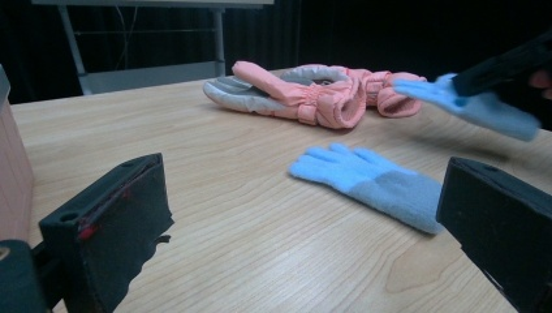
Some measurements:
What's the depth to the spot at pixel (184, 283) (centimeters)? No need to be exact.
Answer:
15 centimeters or so.
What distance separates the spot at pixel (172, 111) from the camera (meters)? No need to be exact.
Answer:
Close to 0.38 meters.
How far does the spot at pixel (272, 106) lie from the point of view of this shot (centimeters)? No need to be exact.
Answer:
The camera is 35 centimeters from the spot at pixel (272, 106).
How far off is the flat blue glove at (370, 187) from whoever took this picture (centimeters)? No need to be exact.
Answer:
Depth: 22 centimeters.
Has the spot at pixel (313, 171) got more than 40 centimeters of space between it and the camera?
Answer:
no
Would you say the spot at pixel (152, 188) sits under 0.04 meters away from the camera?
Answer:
no
